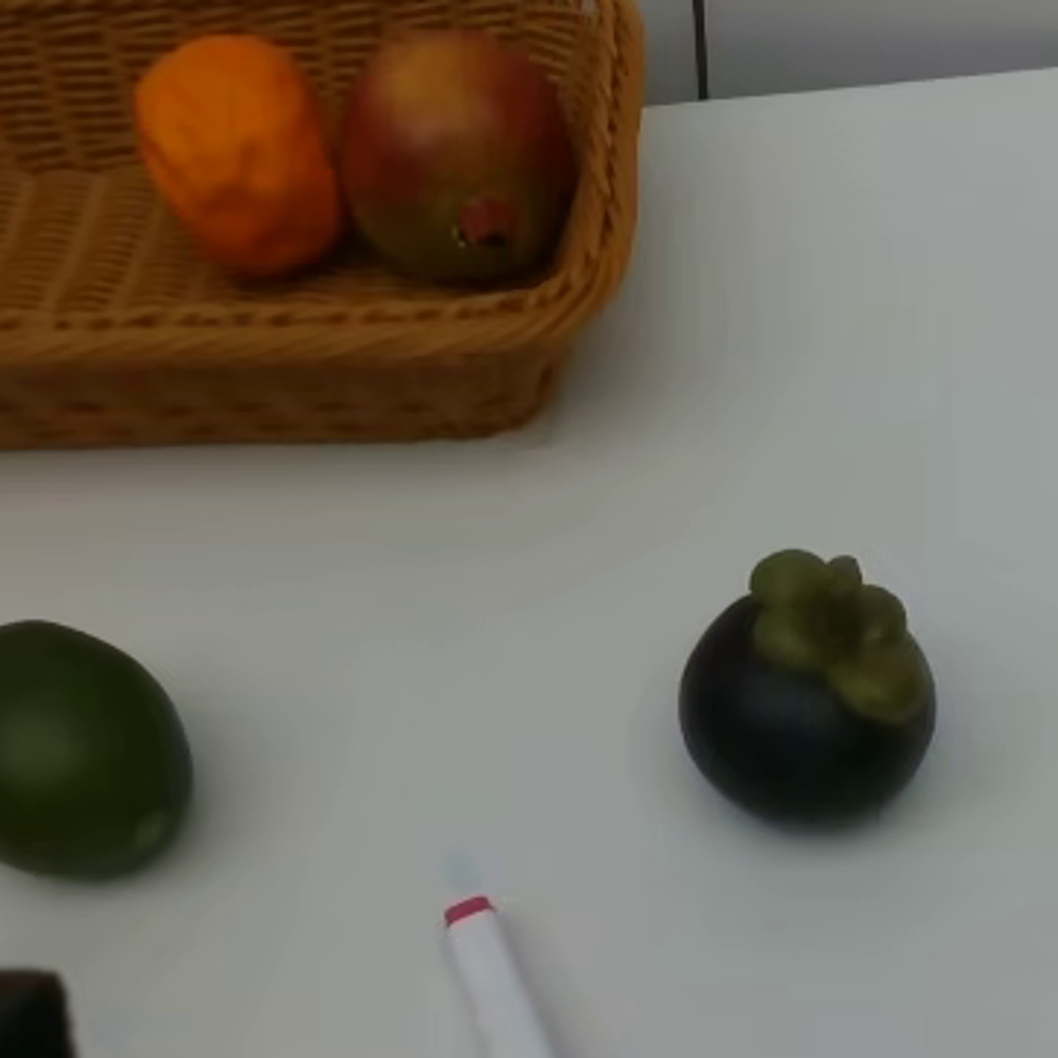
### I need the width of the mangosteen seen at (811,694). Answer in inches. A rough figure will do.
roughly 2 inches

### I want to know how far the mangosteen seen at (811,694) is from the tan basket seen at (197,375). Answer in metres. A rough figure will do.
roughly 0.21 metres

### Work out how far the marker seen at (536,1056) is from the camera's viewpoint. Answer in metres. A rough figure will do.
roughly 0.39 metres

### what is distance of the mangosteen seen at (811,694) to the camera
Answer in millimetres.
roughly 403 millimetres

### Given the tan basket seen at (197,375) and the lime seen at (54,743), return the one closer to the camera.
the lime

